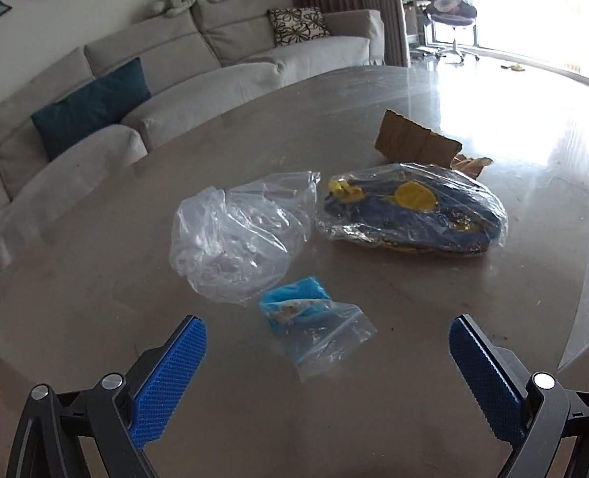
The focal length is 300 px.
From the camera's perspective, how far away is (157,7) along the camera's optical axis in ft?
4.162

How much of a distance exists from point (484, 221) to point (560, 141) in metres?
0.294

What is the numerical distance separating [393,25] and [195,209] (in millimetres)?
2168

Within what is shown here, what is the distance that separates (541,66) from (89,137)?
155.55 inches

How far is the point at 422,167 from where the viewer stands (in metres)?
0.216

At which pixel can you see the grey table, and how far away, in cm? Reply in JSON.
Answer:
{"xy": [80, 278], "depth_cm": 28.8}

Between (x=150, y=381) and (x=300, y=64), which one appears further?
(x=300, y=64)

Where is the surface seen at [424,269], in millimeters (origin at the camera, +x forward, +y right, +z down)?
(199, 92, 22)

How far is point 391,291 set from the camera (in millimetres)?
193

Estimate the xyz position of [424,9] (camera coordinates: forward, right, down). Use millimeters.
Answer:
(2238, 1299, -2444)

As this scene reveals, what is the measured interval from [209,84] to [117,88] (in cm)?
51.2

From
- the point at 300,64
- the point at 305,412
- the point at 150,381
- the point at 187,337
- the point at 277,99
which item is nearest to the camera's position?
the point at 150,381

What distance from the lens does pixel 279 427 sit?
14.2 centimetres

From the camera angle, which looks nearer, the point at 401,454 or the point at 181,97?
the point at 401,454

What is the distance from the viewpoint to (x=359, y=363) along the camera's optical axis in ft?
0.529

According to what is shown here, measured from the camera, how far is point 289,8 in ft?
5.349

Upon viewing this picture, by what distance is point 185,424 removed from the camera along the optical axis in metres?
0.150

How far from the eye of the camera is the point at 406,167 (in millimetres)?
215

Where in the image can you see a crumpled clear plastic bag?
[237, 239]
